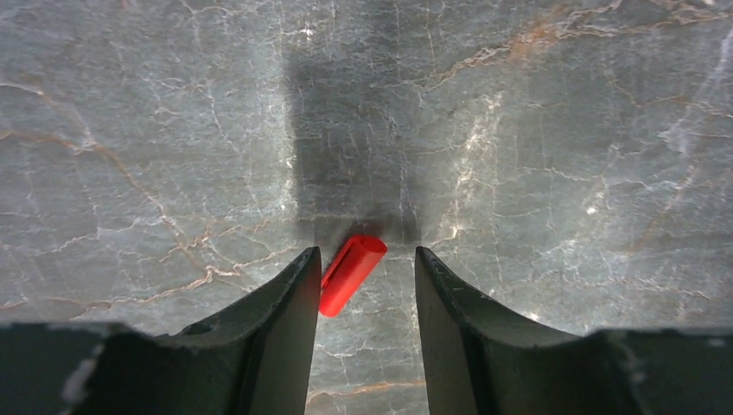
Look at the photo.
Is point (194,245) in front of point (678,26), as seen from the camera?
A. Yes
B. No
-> B.
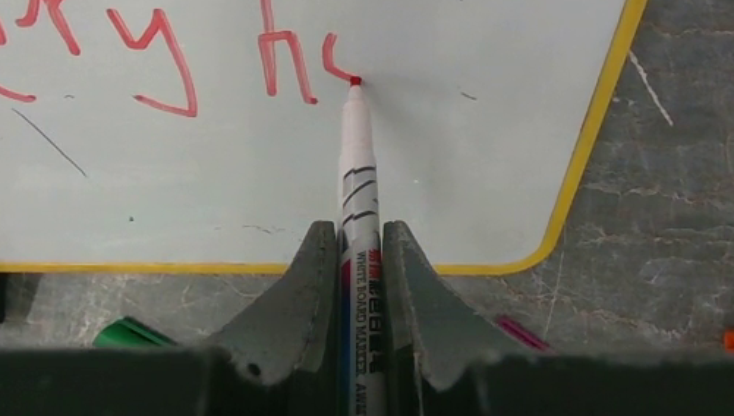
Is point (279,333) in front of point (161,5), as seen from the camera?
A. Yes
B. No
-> A.
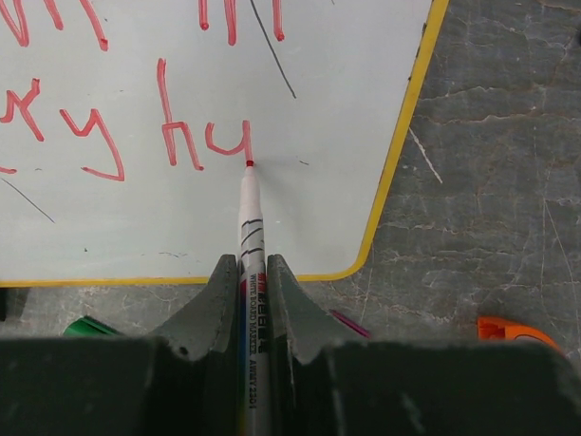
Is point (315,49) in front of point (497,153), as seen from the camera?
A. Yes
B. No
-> A.
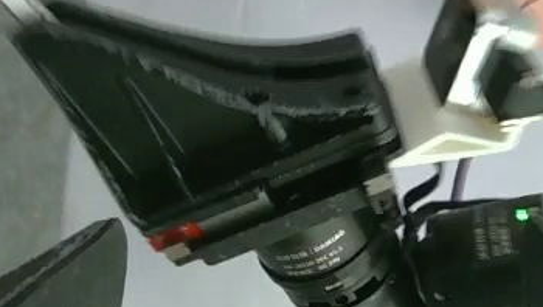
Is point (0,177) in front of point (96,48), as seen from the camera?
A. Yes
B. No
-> B.
